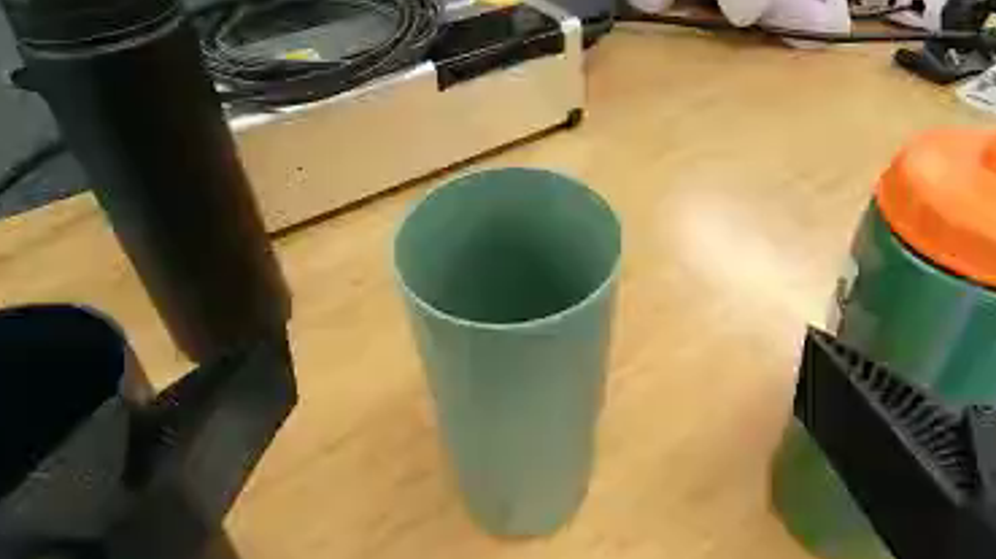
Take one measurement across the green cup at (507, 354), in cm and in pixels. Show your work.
Physical size ≈ 17.3 cm
Endpoints: (507, 168), (507, 536)
Apparent size = 536 − 168 = 368 px
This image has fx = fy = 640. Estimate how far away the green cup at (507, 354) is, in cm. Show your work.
Depth = focal length × physical size / apparent size = 640 × 17.3 / 368 = 30.1 cm
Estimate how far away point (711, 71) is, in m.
0.688
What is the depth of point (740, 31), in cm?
76.7
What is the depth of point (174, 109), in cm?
31.0
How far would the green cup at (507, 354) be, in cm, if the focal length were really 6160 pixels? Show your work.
Depth = focal length × physical size / apparent size = 6160 × 17.3 / 368 = 289.6 cm
